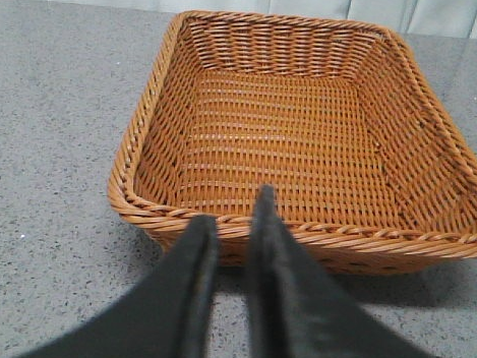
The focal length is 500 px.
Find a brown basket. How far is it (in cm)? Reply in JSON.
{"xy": [320, 109], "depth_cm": 50.1}
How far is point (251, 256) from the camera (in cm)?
11.4
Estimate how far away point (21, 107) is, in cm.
47.6
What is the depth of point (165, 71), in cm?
42.4
